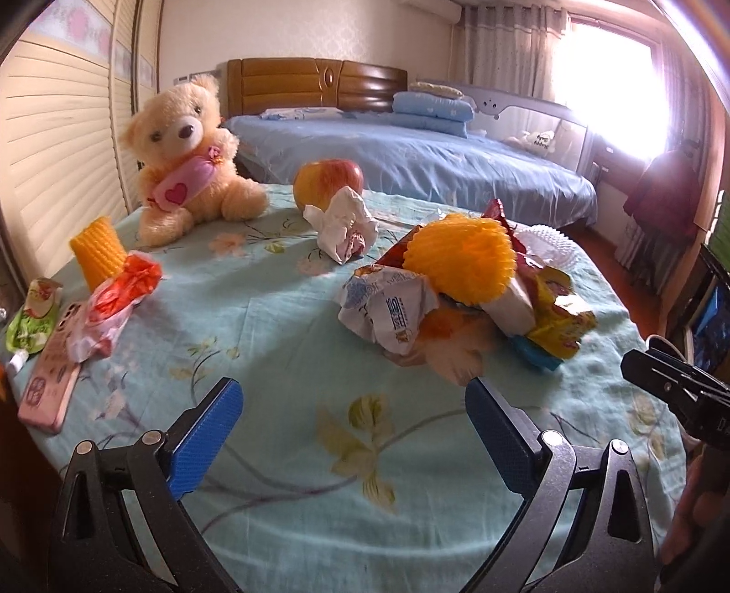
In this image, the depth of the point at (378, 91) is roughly 218cm.
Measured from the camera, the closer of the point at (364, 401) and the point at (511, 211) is the point at (364, 401).
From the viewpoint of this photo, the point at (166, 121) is 22cm away.
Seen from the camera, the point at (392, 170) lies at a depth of 50cm.
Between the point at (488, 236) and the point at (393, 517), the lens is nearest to the point at (393, 517).
